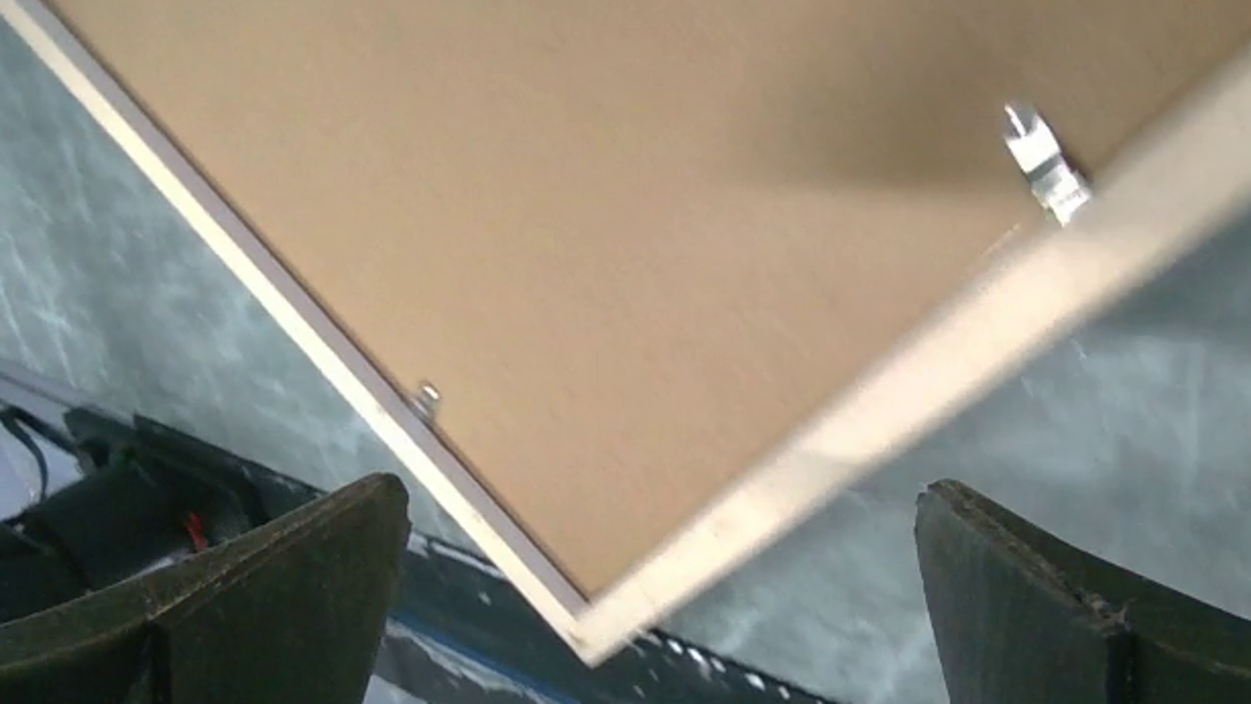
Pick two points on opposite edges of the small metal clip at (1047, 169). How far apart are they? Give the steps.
Real size ~ 2.2 cm
Edges: (1004, 107), (1075, 209)
Size in the image = sqrt((1075 - 1004)**2 + (209 - 107)**2) = 124 px
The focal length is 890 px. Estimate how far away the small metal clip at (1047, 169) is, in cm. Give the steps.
Distance from the camera = focal length * real size / size in the image = 890 * 2.2 / 124 = 15.8 cm
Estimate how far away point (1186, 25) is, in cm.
13.5
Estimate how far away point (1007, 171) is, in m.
0.161
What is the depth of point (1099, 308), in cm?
16.9
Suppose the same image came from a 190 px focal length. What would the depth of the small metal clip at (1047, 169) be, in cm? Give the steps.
Distance from the camera = focal length * real size / size in the image = 190 * 2.2 / 124 = 3.4 cm
